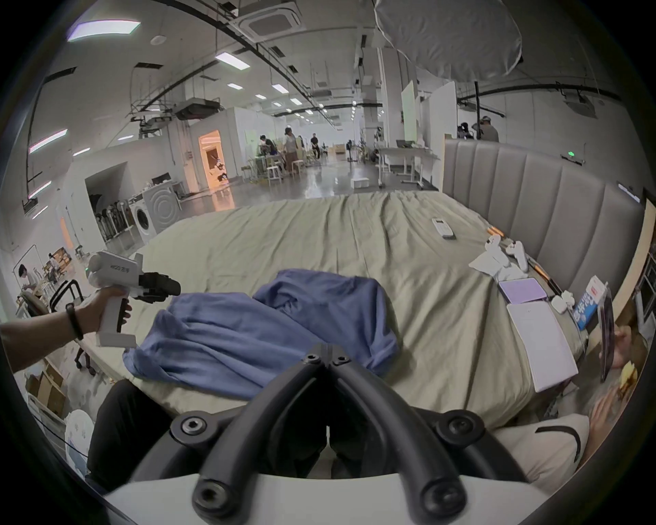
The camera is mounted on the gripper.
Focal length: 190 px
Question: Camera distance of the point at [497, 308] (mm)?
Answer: 311 mm

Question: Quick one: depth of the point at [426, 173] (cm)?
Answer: 322.0 cm

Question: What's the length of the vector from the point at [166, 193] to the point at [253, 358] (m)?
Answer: 3.066 m

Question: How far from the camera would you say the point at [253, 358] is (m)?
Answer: 0.284 m

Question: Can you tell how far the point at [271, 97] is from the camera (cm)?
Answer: 558.0 cm

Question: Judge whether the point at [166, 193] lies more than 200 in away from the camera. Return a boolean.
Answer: false

